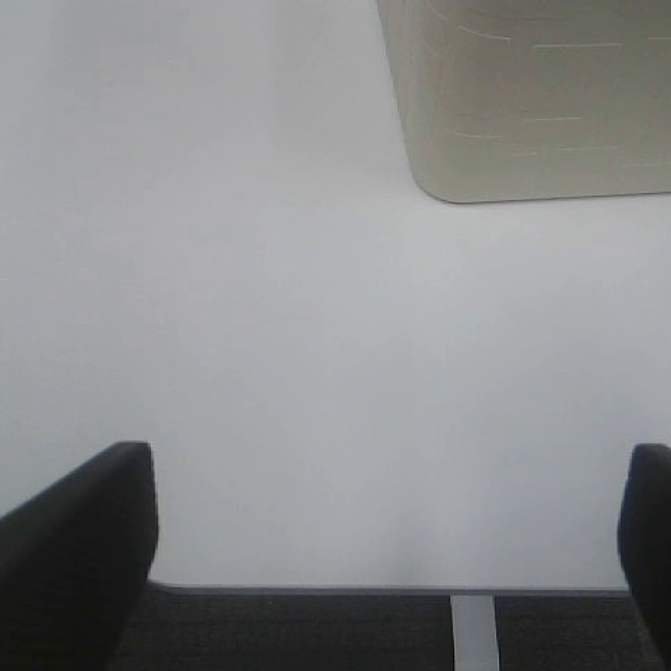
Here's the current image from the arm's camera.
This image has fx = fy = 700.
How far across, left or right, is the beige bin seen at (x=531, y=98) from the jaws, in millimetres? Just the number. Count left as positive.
-79

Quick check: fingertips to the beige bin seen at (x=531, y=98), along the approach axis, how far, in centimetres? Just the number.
27.7

